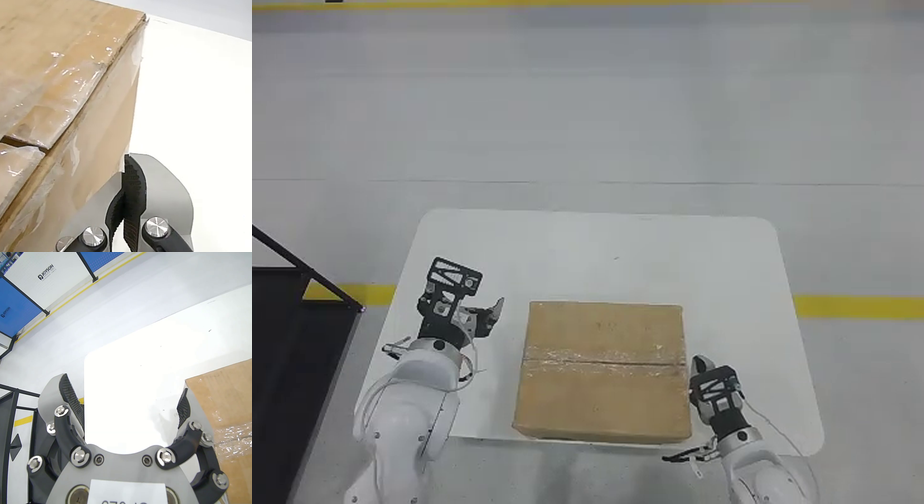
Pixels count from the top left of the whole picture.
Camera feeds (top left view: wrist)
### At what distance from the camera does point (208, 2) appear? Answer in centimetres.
200.8 centimetres

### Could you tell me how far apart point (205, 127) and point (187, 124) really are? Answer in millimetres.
24 millimetres

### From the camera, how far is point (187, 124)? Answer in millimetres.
330 millimetres

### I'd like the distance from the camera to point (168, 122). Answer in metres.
0.330 metres

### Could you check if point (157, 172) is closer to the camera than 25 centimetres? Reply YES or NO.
YES

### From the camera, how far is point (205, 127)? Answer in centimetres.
32.7 centimetres

